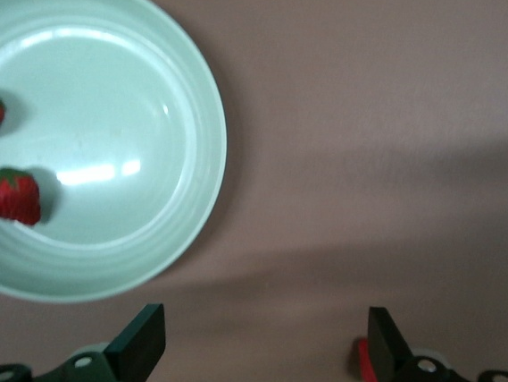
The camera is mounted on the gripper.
Looking down the gripper's axis, the fingertips are behind the plate @ (113, 123) by 3.0 inches.
The distance separating the red strawberry @ (19, 186) from the fingertips is 6.8 inches.
In the left-right direction, the plate @ (113, 123) is displaced from the claw by 4.2 inches left.
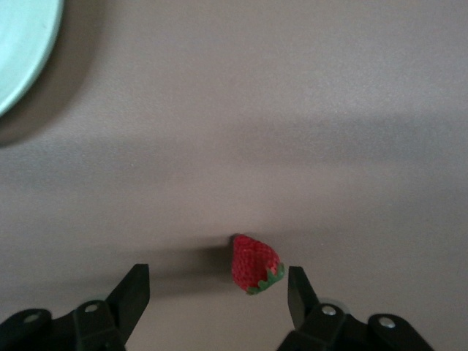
The distance separating the red strawberry @ (257, 266) from the fingertips is 1.0 inches.
In the left-right direction, the plate @ (30, 22) is displaced from the claw by 3.9 inches left.
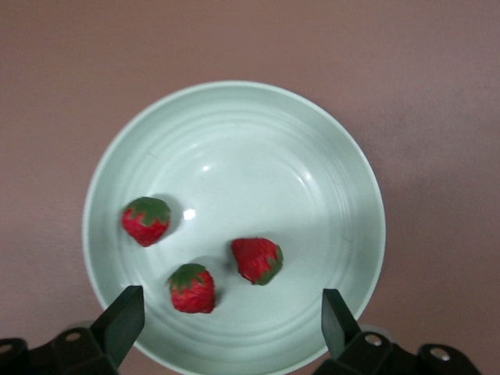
The distance separating the plate @ (245, 159) from the fingertips is 4.0 inches.
In the left-right direction, the red strawberry @ (258, 255) is displaced from the claw by 0.6 inches right.
